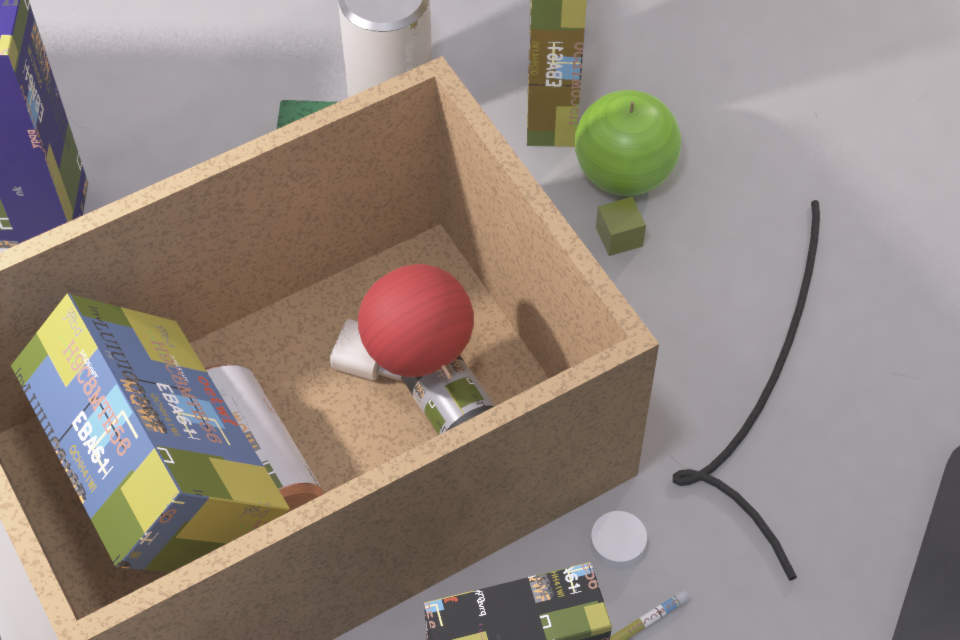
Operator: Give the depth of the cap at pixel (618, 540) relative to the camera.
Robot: approx. 111.5 centimeters
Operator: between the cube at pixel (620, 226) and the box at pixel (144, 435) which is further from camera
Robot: the cube
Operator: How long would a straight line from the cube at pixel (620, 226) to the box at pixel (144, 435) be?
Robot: approx. 41.0 centimeters
